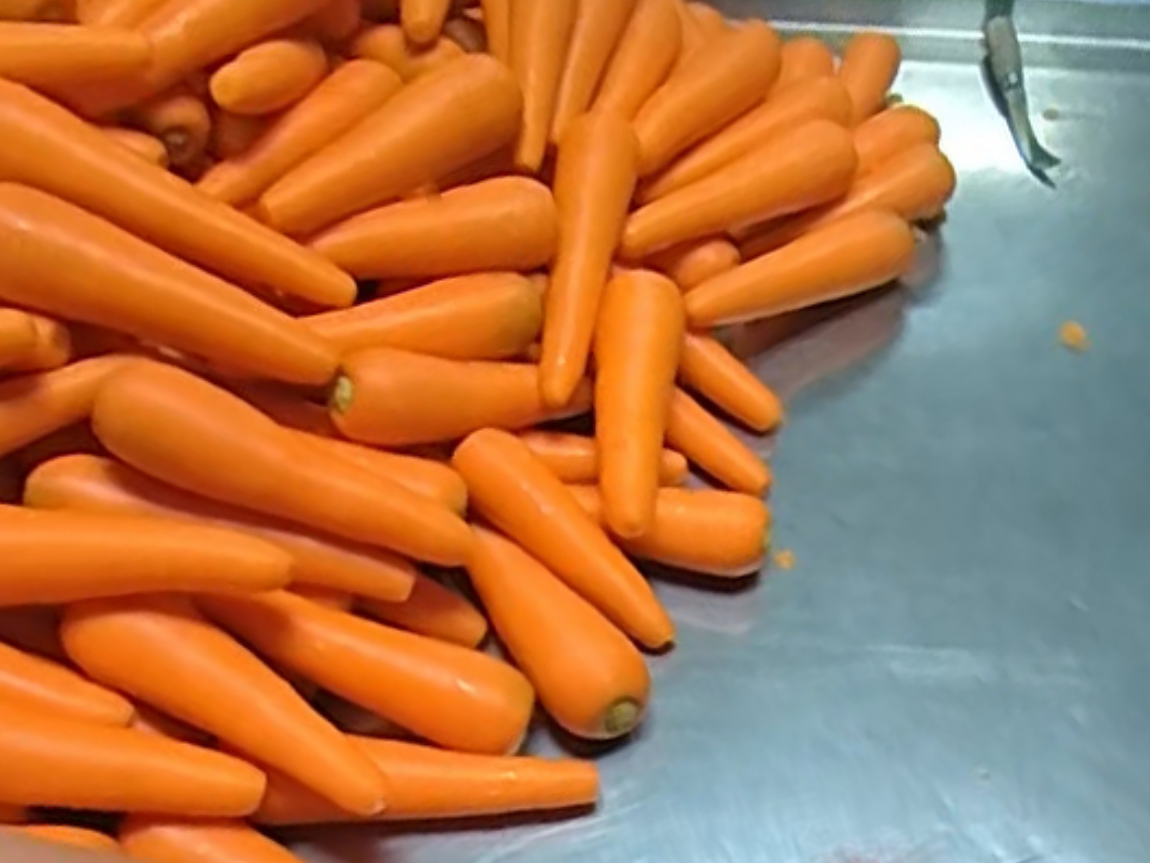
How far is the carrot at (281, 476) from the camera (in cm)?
59.7
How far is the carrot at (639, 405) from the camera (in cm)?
69.6
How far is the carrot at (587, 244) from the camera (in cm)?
73.9
